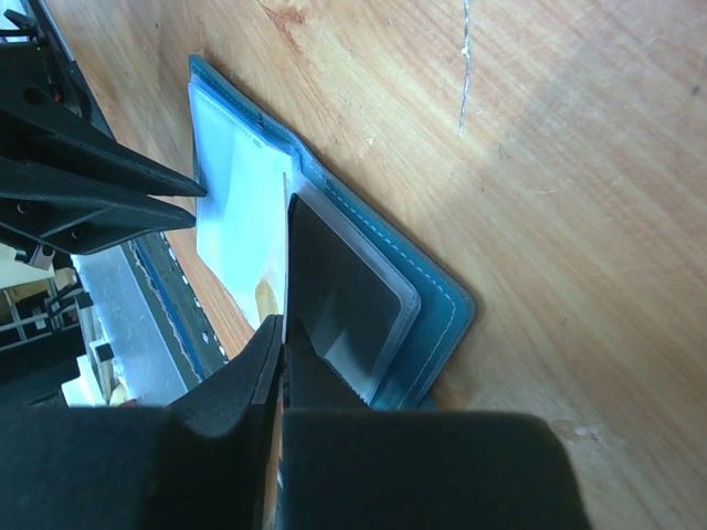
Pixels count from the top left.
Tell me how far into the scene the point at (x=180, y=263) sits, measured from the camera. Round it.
31 centimeters.
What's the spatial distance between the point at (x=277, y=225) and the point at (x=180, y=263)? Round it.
17 centimeters.
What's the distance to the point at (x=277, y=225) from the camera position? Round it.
17 centimeters.
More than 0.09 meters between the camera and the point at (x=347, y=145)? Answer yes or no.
Yes.
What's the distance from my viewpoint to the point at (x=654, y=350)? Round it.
9 centimeters.
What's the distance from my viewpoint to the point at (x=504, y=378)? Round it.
12 centimeters.
